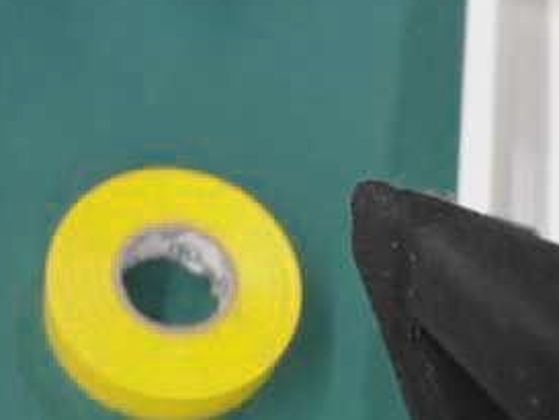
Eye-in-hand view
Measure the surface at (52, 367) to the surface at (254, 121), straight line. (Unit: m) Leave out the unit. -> 0.105
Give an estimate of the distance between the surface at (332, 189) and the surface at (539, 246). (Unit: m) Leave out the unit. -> 0.293
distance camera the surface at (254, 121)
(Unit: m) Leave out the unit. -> 0.421
